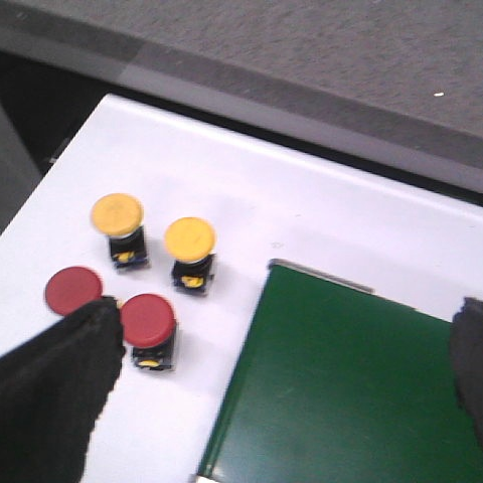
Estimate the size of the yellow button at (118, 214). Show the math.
Real size: about 3.6 cm
Edge pixels: (92, 214), (142, 214)
Apparent size = 142 - 92 = 50 px
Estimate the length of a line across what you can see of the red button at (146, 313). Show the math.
Real size: about 3.7 cm
Edge pixels: (143, 294), (152, 346)
Apparent size = sqrt((152 - 143)^2 + (346 - 294)^2) = 53 px
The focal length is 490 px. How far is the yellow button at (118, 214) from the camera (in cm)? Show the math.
Depth = focal length * real size / apparent size = 490 * 3.6 / 50 = 35.3 cm
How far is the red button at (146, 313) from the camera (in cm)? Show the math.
Depth = focal length * real size / apparent size = 490 * 3.7 / 53 = 34.2 cm
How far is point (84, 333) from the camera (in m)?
0.09
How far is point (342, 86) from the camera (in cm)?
44.0
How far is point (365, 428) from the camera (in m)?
0.32
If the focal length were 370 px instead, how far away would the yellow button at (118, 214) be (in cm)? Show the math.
Depth = focal length * real size / apparent size = 370 * 3.6 / 50 = 26.6 cm
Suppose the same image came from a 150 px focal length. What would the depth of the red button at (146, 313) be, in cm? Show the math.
Depth = focal length * real size / apparent size = 150 * 3.7 / 53 = 10.5 cm
